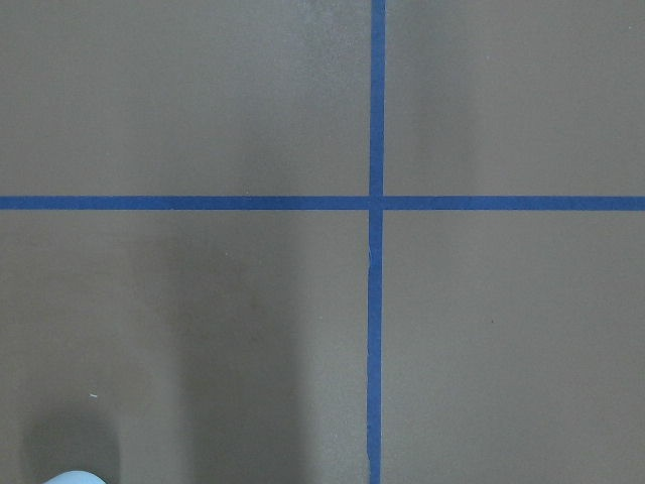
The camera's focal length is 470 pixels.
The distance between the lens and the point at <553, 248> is 13 inches.
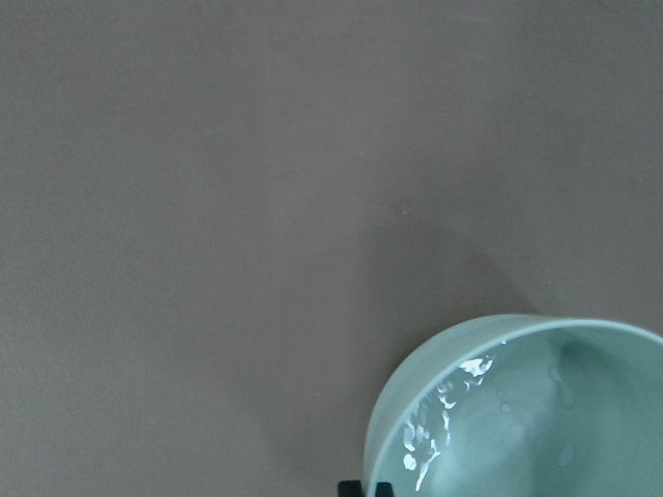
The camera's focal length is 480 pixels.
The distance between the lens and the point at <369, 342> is 7 inches.
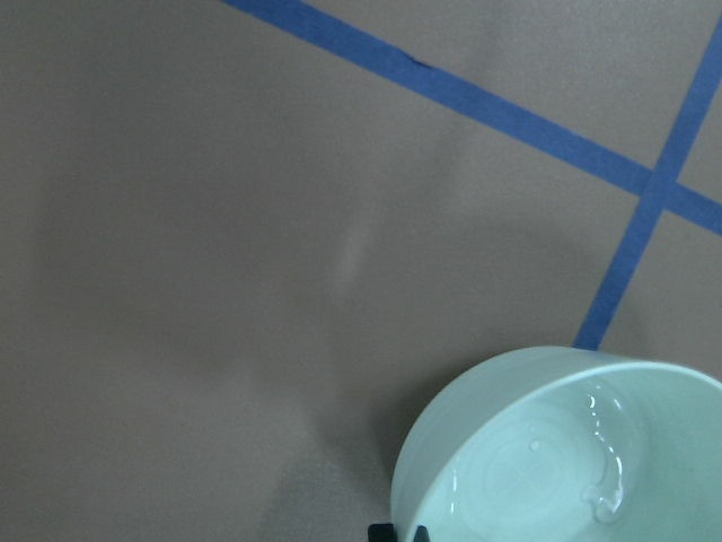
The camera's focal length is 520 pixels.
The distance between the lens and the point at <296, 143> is 7 inches.
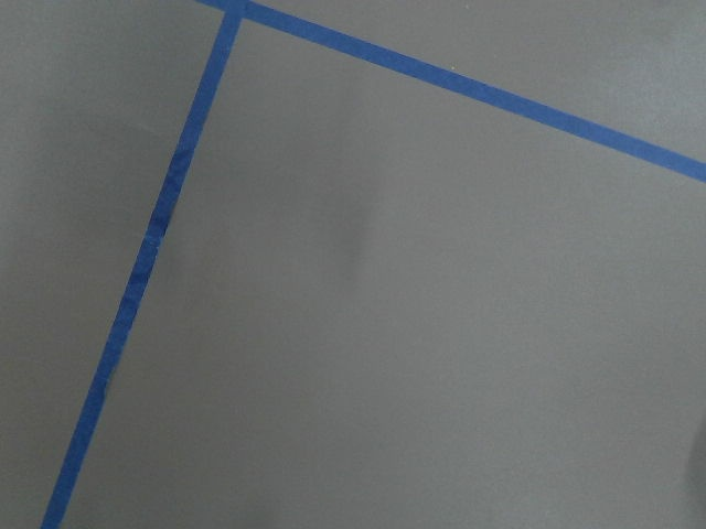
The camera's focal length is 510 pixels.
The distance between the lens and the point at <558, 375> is 11 inches.
